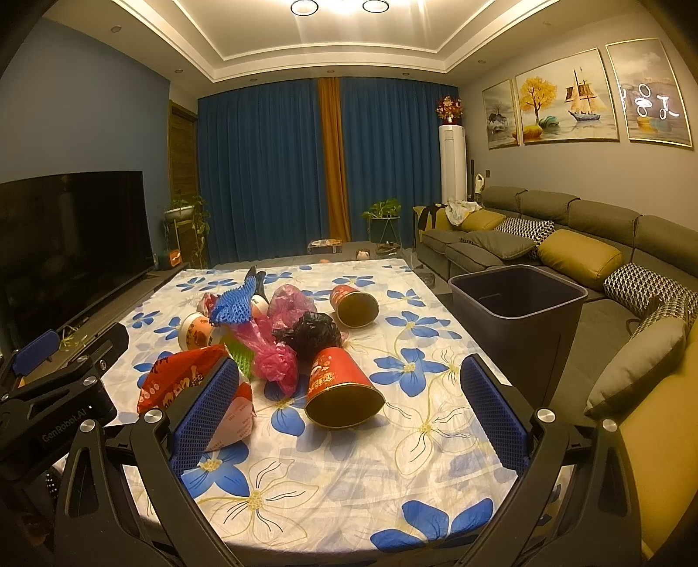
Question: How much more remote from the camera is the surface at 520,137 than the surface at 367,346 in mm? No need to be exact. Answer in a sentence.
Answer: The extra depth of the surface at 520,137 over the surface at 367,346 is 1653 mm.

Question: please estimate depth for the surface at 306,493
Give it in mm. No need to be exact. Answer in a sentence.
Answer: The z-distance from the camera to the surface at 306,493 is 184 mm.

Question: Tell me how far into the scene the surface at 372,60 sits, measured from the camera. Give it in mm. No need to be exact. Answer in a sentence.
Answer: The surface at 372,60 is at a depth of 2417 mm.

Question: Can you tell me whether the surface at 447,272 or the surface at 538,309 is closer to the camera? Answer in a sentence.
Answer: Between the surface at 447,272 and the surface at 538,309, the one closer to the camera is the surface at 538,309.

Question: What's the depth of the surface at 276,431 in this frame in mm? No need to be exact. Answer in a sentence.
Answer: The depth at the surface at 276,431 is 257 mm.

